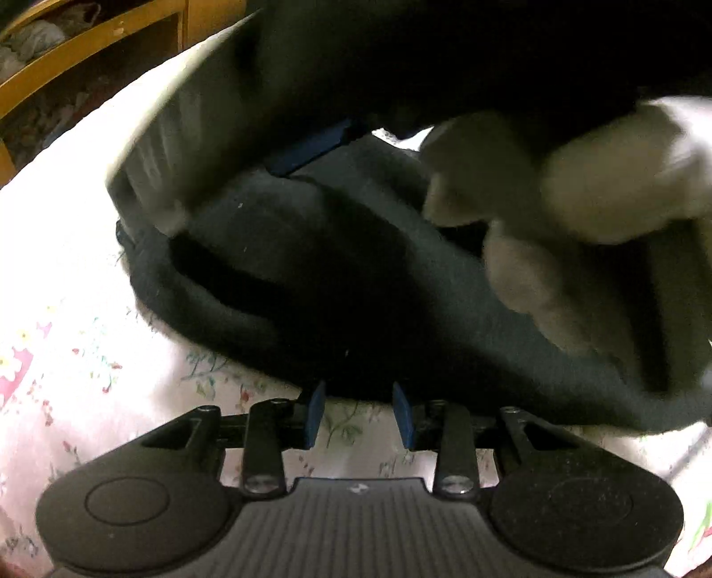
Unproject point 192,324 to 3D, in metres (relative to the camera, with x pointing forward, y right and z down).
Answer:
(0.167, -0.092, 0.009)

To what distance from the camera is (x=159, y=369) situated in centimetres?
15.5

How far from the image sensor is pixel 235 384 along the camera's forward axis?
6.47 inches

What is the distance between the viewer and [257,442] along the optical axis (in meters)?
0.08

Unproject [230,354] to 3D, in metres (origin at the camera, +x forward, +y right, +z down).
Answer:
(0.169, -0.069, 0.025)

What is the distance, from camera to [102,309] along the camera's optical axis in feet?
0.52

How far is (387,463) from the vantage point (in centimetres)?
16.4

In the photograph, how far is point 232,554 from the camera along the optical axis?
4.0cm

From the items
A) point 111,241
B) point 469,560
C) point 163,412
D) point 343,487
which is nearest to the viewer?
point 469,560

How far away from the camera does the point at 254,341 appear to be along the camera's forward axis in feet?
0.56

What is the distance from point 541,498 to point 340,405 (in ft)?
0.43

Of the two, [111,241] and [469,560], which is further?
[111,241]

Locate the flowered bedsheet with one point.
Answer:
(67, 338)

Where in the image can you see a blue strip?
[312, 149]

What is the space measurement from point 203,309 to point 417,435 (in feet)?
0.43

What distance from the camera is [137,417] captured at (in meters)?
0.14

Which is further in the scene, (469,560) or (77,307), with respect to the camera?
(77,307)

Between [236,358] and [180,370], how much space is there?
0.108ft

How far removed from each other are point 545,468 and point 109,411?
0.638ft
